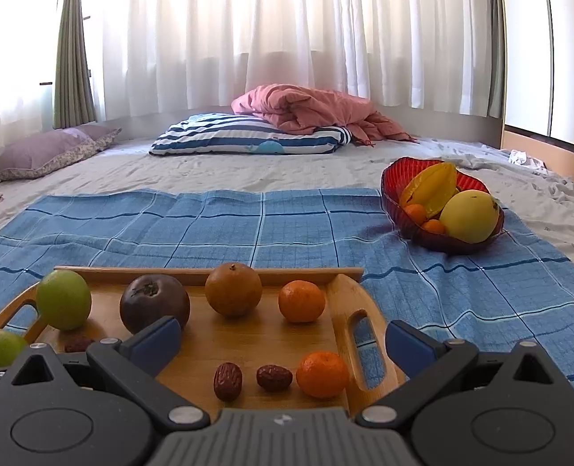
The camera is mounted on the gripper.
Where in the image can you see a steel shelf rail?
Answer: can't see any steel shelf rail
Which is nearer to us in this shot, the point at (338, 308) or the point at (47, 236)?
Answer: point at (338, 308)
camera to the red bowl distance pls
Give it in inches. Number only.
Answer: 20.5
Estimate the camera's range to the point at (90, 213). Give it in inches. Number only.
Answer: 21.9
